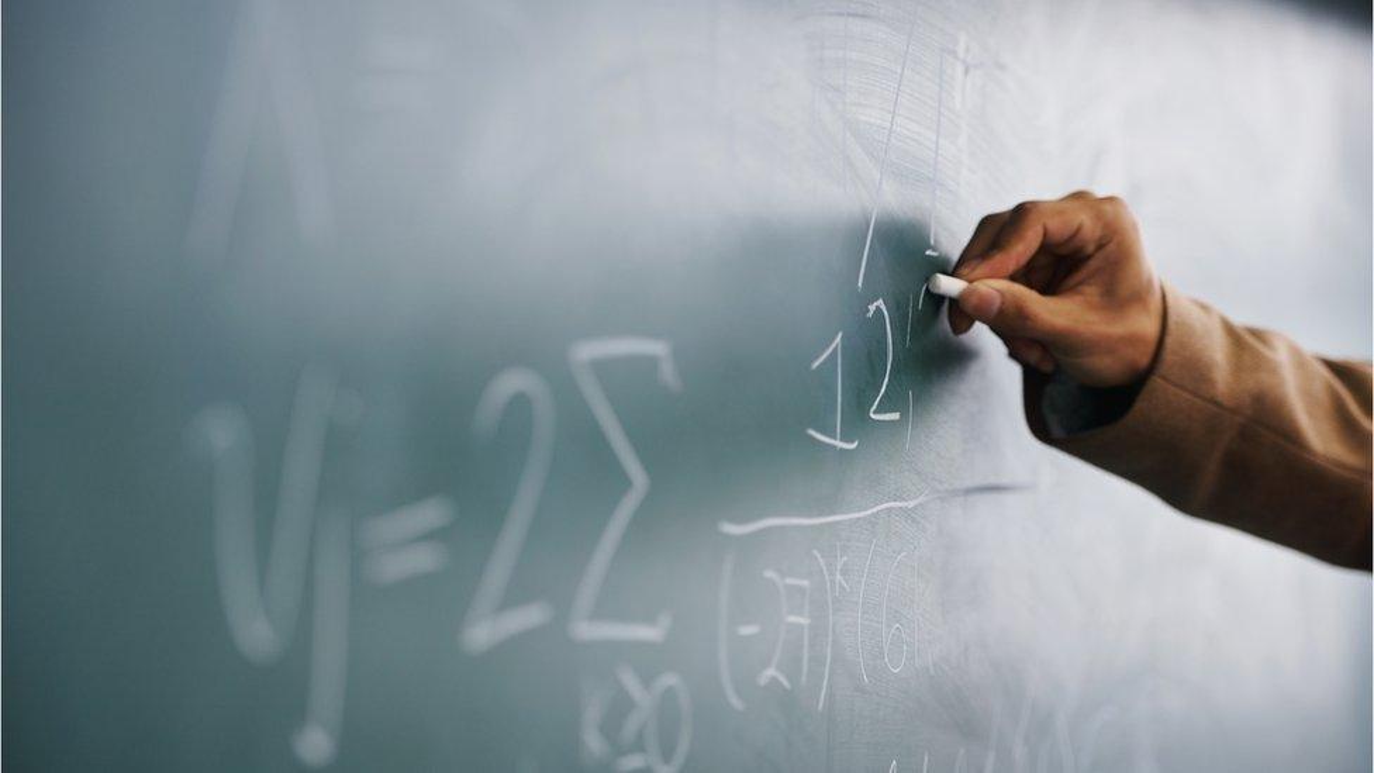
The distance between the lens and the jacket cuff is 1.5 m.
